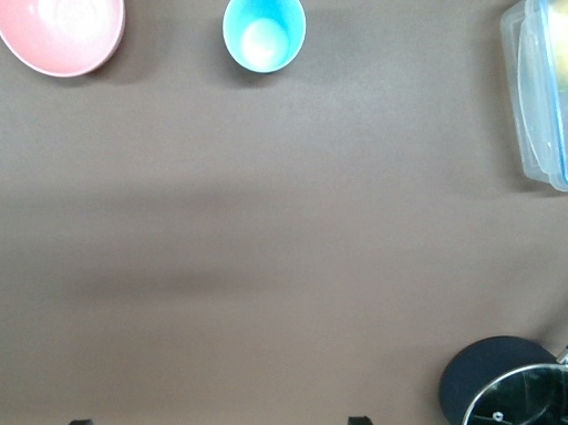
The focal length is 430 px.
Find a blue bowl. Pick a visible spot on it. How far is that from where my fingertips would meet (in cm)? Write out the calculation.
Where the fingertips would meet: at (223, 423), depth ~ 16.4 cm
Blue bowl: at (262, 30), depth ~ 46.0 cm
Forward = object depth - fingertip depth = 46.0 - 16.4 = 29.6 cm
Right of the fingertips ~ 2.3 cm
Down from the fingertips ~ -31.6 cm
Distance = sqrt(forward**2 + right**2 + down**2) = sqrt(29.6**2 + 2.3**2 + (-31.6)**2) = 43.4 cm
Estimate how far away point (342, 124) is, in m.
0.491
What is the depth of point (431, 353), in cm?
57.2
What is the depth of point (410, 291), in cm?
54.7
